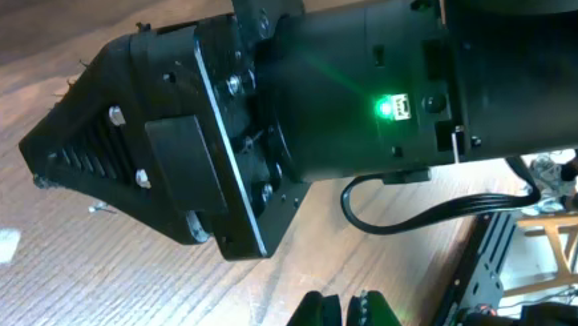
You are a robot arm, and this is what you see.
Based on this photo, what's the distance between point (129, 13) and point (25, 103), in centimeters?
8.9
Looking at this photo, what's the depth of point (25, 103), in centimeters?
26.8
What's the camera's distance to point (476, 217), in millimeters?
542
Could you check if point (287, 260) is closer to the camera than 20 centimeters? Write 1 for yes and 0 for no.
0
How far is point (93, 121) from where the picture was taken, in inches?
5.6
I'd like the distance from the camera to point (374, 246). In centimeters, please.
42.4
